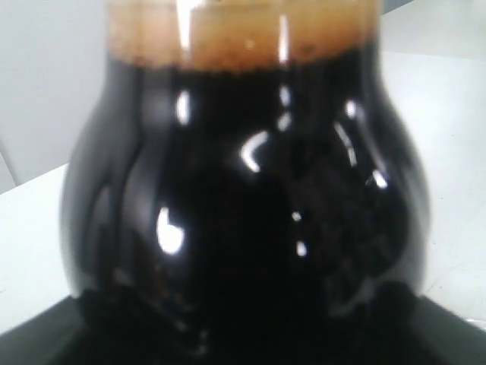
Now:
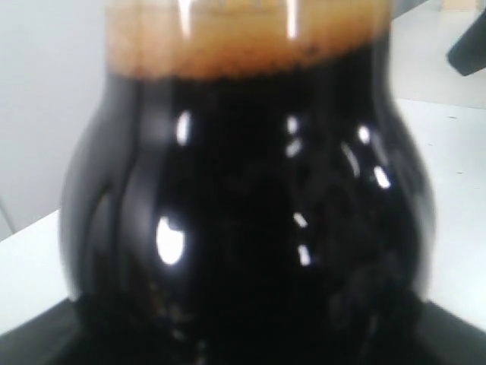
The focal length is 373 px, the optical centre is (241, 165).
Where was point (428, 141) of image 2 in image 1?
out of view
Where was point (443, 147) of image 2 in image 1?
out of view
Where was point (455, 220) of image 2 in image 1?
out of view
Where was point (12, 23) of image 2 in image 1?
out of view
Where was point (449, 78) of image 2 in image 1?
out of view
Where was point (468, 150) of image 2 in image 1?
out of view
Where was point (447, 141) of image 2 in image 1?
out of view
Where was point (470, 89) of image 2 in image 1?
out of view
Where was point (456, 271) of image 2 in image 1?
out of view
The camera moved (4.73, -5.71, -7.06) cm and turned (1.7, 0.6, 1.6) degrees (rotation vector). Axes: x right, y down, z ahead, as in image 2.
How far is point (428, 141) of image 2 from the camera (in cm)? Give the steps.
Match in image 1: out of view, so can't triangulate
Depth by eye ≈ 55.9 cm
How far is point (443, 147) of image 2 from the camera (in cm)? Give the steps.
Match in image 1: out of view, so can't triangulate
Depth by eye ≈ 54.1 cm
